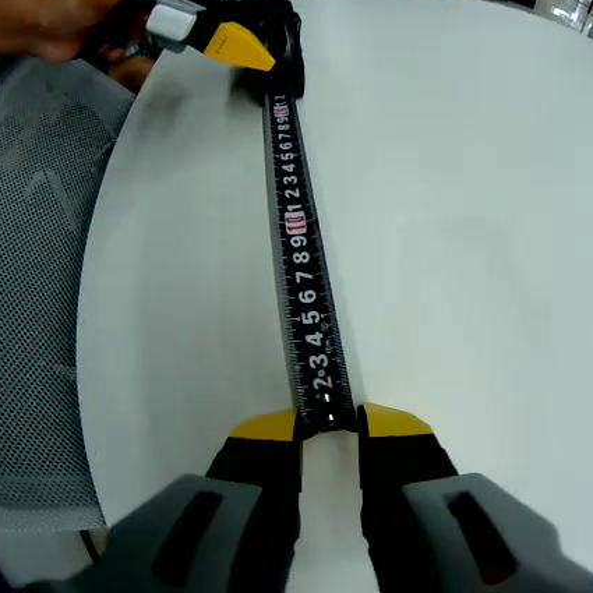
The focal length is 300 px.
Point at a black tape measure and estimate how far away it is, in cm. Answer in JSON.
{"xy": [321, 389], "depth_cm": 11.6}
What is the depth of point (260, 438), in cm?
8.1
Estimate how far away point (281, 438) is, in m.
0.082
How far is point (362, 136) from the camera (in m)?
0.191
